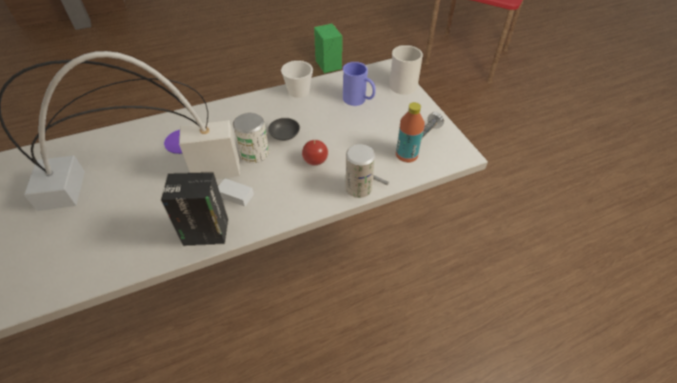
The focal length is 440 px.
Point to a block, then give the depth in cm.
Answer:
(235, 191), 103.3 cm

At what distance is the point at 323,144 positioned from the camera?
1.09m

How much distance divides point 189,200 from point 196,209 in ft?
0.09

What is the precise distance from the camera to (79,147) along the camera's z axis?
45.80 inches

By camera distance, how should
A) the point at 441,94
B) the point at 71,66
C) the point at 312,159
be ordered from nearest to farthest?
the point at 71,66 → the point at 312,159 → the point at 441,94

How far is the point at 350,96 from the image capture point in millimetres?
1253

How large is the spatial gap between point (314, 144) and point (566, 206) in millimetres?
1319

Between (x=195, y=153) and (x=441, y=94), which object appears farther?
(x=441, y=94)

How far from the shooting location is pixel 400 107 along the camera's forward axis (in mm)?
1274

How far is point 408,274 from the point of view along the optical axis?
1.65m

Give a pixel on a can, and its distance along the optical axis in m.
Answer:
[359, 171], 0.974 m

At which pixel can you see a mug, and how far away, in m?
(405,70), 1.246 m

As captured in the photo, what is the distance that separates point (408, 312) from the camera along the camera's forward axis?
5.101ft

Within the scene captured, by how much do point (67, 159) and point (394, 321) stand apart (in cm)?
109.3

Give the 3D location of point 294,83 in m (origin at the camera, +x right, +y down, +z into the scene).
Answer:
(-0.123, -0.307, 1.248)

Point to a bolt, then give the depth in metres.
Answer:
(433, 122), 1.184 metres

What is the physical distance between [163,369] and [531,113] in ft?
6.67

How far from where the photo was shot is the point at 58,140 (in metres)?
1.18

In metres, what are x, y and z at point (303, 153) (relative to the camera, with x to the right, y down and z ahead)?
(-0.086, -0.093, 1.090)

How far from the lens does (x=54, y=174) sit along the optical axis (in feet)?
3.35

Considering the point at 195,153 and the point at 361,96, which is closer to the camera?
the point at 195,153
